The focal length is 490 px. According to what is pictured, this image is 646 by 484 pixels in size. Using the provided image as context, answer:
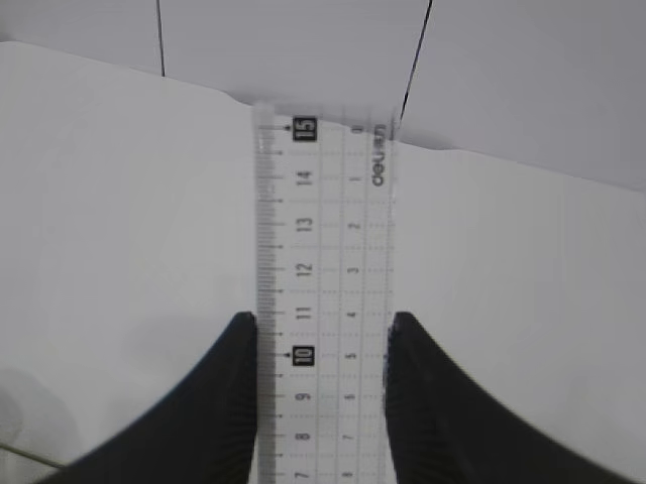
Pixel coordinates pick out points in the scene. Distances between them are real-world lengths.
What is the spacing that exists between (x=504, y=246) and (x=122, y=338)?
42.9 cm

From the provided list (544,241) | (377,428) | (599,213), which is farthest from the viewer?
(599,213)

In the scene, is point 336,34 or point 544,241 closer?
point 544,241

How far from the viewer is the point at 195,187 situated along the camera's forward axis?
611 mm

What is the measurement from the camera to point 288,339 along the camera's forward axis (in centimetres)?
11.3

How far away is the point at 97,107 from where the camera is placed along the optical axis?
0.72m

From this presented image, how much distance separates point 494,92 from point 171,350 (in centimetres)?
56.3

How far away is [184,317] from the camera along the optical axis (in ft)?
1.50

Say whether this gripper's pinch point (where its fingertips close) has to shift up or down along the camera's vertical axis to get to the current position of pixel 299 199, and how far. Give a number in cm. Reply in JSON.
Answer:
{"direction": "up", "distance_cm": 3.1}

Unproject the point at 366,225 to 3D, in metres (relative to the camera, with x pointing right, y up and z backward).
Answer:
(0.009, -0.001, -0.110)

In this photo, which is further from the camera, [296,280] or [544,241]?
[544,241]

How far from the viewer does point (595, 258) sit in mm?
599

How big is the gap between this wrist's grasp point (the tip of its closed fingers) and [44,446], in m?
0.33

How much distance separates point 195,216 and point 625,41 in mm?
586

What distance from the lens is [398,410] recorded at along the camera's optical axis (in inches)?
3.97

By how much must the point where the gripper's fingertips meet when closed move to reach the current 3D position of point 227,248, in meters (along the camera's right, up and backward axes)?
(-0.104, -0.002, -0.413)

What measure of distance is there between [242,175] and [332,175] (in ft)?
1.80

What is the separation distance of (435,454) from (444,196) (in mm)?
617

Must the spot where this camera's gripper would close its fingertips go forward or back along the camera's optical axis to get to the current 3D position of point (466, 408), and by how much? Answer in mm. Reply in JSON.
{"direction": "back", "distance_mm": 44}

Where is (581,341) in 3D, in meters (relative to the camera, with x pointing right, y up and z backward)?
(0.253, -0.117, -0.492)

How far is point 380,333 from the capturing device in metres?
0.12

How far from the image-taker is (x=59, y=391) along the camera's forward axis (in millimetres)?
385

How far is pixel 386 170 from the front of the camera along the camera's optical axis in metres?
0.11

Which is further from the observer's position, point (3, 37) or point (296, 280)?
point (3, 37)

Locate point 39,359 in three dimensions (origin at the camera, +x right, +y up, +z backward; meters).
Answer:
(-0.231, -0.111, -0.404)

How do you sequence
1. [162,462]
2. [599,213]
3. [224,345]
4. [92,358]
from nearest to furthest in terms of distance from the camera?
[162,462], [224,345], [92,358], [599,213]

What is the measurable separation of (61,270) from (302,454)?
436mm
